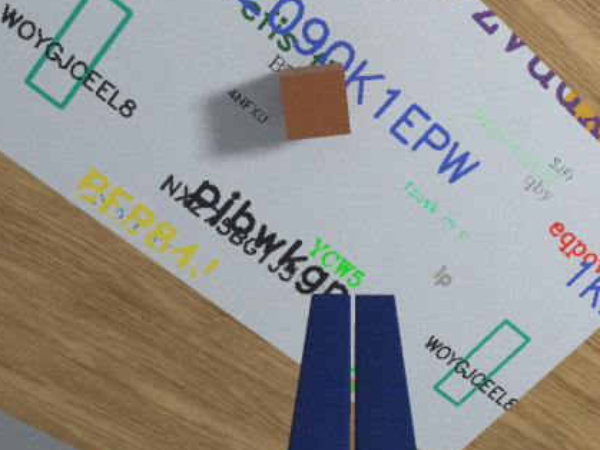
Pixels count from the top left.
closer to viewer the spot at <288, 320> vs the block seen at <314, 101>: The block seen at <314, 101>.
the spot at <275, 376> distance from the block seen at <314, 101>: 19.4 cm.
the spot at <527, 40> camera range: 32.1 cm.
